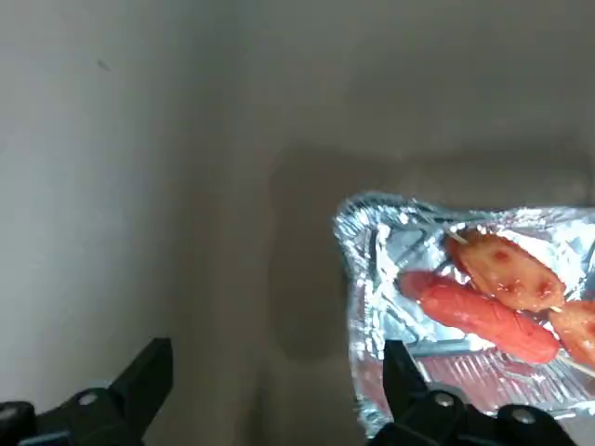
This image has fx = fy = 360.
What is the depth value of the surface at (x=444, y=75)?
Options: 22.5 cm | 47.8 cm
22.5 cm
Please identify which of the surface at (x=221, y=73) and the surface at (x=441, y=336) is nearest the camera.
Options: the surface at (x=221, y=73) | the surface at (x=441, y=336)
the surface at (x=221, y=73)
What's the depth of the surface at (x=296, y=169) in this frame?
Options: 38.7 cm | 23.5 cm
23.5 cm
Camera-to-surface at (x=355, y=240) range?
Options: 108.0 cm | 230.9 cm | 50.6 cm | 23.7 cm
23.7 cm
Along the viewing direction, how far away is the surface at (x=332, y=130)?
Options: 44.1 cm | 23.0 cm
23.0 cm
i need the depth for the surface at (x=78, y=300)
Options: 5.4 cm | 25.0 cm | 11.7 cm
25.0 cm
